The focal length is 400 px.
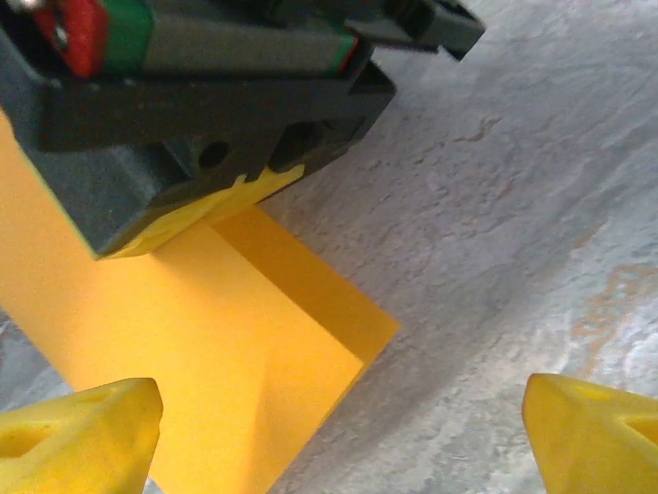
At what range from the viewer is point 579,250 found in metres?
0.125

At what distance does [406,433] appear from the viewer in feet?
0.425

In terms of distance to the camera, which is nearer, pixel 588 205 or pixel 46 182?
pixel 46 182

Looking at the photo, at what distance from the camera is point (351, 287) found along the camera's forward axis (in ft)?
0.444

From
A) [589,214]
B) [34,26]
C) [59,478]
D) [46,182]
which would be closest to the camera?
[34,26]

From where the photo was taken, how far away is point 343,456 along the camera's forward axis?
13.3 cm

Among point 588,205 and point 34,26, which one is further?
point 588,205

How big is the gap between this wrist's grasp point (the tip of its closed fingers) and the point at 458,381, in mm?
52

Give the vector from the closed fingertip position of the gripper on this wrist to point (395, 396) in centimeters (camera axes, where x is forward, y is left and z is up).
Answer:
(3.9, -1.9, -1.4)

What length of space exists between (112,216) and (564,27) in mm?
148

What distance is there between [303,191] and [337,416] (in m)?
0.078

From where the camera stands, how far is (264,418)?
0.367 feet

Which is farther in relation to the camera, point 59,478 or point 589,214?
point 589,214

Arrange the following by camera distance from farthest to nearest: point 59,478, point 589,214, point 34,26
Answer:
point 589,214
point 59,478
point 34,26

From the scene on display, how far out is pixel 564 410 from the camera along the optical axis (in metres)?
0.077

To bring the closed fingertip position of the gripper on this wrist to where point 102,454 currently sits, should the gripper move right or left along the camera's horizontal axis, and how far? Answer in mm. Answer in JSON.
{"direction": "left", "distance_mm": 43}

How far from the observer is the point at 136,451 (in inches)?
3.31

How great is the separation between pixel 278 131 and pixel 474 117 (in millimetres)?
89

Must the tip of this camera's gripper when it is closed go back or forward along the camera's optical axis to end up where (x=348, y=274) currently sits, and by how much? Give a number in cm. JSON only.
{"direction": "forward", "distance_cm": 4.6}

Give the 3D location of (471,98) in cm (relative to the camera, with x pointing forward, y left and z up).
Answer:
(13.6, -4.7, 5.1)

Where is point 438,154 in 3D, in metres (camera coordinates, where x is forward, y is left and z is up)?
(0.137, -0.035, 0.031)

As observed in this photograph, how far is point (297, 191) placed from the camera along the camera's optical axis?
0.146 meters

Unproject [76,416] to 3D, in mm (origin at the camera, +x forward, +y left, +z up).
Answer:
(71, 46, -30)

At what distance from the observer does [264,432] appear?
0.113 meters

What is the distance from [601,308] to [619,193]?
0.036 metres

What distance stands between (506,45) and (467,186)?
1.99 inches

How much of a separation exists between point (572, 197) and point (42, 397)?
0.684 ft
